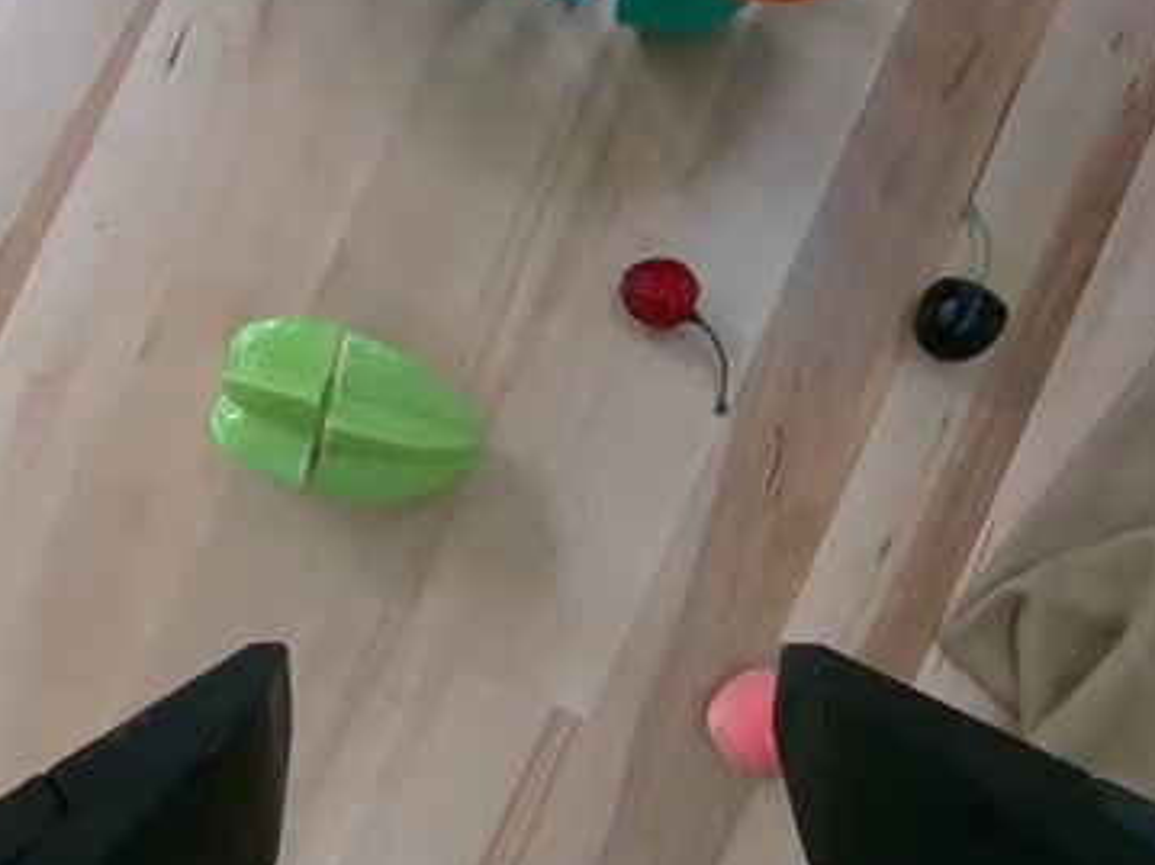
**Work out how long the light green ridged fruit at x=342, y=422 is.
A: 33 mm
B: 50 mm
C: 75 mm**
C: 75 mm

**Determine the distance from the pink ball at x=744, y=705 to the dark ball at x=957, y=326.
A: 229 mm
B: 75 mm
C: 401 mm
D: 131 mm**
D: 131 mm

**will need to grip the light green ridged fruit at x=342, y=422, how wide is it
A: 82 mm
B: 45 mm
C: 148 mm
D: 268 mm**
B: 45 mm

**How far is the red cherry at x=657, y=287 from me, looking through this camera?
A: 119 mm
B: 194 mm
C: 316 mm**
C: 316 mm

